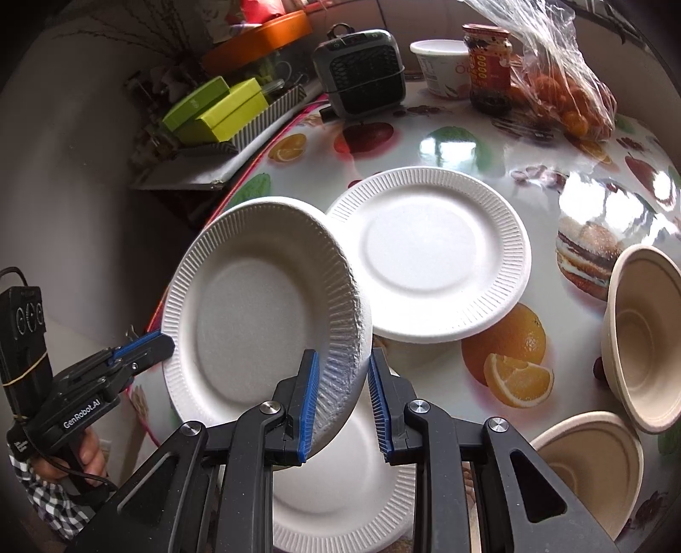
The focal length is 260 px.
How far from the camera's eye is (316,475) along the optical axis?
0.152 metres

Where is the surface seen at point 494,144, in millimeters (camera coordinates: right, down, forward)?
(181, -170, 233)

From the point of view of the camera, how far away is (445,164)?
0.240m

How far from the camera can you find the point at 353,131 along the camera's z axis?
0.322 meters

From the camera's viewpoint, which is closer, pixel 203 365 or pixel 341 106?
pixel 203 365

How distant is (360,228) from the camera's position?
224 mm

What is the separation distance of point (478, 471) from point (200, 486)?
8.5cm

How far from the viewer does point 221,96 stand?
0.380m

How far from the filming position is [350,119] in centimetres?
34.1

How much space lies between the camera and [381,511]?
0.119 metres

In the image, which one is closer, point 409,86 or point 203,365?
point 203,365

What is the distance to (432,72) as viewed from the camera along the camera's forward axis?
0.908 feet

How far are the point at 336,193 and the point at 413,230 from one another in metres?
0.103

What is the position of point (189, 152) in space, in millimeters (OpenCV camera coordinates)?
(-390, -356, 529)

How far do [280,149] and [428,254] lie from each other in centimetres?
29.3

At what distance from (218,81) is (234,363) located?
52.5 centimetres

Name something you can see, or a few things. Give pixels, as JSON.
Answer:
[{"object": "white tub", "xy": [443, 68]}]

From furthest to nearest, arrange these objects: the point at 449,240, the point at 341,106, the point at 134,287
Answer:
the point at 134,287, the point at 341,106, the point at 449,240
